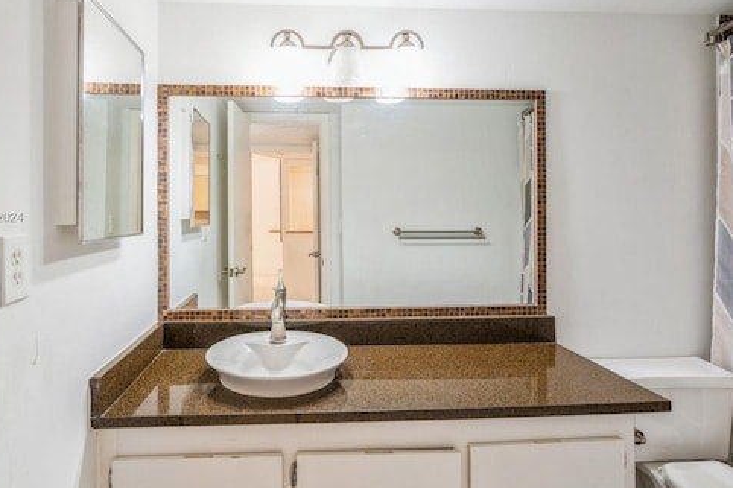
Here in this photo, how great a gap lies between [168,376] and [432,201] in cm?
115

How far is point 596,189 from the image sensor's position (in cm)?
198

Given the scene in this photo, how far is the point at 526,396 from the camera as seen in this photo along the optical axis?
136 cm

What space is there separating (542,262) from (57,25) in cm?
178

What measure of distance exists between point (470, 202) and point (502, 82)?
0.50 m

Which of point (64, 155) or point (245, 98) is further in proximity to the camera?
point (245, 98)

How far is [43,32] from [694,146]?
2.31 metres

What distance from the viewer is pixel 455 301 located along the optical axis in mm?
1907

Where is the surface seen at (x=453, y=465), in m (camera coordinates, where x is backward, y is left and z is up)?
(-1.26, -0.22, -0.56)

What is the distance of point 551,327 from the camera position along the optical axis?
1.94 m

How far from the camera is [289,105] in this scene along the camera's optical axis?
1765 mm

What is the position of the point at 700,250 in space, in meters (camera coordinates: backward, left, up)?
(-2.06, -1.35, -0.02)

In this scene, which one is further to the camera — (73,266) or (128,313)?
(128,313)

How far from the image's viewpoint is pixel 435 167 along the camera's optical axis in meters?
1.87

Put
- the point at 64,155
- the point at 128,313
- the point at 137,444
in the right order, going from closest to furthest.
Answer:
the point at 64,155
the point at 137,444
the point at 128,313

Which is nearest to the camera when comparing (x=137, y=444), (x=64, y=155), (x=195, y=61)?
(x=64, y=155)

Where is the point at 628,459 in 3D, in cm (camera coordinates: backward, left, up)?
(-137, -69, -57)

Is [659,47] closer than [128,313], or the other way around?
[128,313]

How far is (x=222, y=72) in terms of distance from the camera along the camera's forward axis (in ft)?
5.69

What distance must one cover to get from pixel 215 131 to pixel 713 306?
2094 mm

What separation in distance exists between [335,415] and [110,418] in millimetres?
558

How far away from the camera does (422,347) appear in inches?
72.2

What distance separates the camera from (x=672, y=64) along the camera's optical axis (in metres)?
2.01
